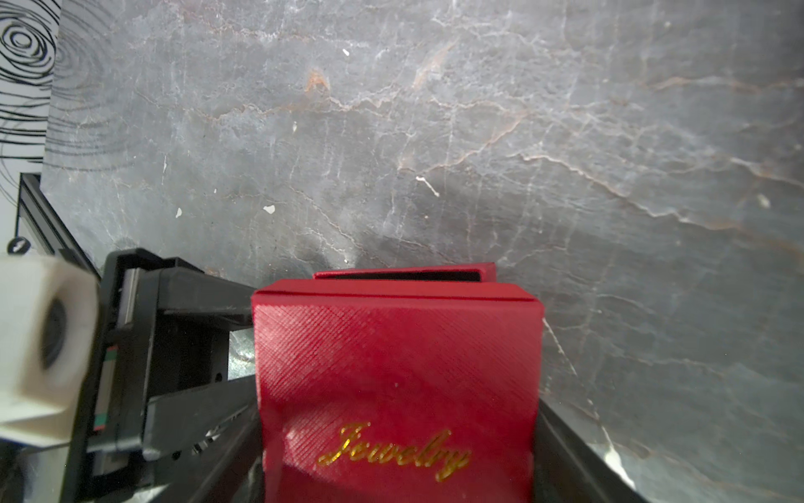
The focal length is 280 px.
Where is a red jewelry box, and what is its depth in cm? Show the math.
Location: (398, 369)
Edges: (257, 383), (537, 383)
Apparent size = 537 - 257 = 280 px
Actual size ≈ 7.8 cm
Depth = focal length * actual size / apparent size = 280 * 7.8 / 280 = 7.8 cm
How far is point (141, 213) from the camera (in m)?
0.280
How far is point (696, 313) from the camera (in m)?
0.098
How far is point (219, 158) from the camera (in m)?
0.220
